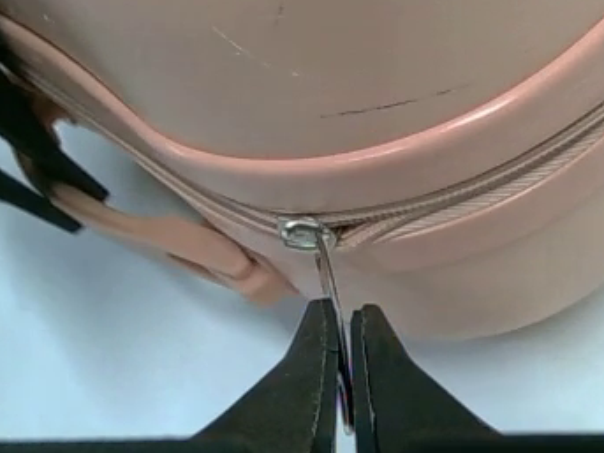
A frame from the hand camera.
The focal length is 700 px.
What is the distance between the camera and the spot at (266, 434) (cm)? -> I'd say 8.3 cm.
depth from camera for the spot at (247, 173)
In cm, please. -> Close to 16.5 cm.
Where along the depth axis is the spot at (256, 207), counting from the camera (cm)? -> It's 17.6 cm away.
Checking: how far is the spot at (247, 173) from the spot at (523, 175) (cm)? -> Around 6.4 cm.
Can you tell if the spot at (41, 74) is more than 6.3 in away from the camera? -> yes
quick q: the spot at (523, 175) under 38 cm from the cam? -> yes
